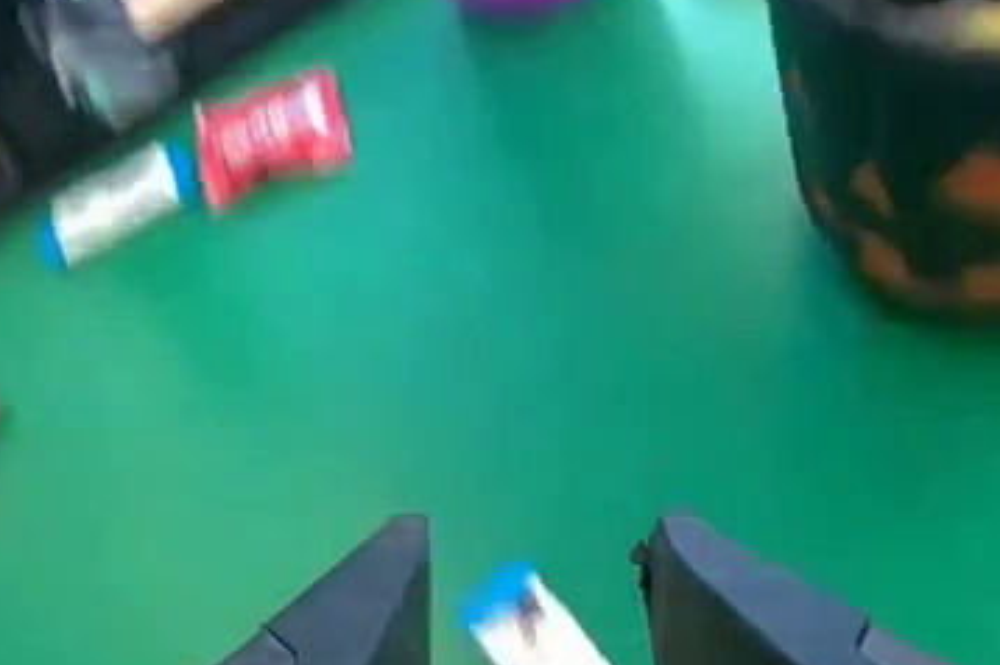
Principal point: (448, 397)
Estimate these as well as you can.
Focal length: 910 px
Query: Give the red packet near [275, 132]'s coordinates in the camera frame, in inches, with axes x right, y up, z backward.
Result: (-3.9, 5.5, -19.0)
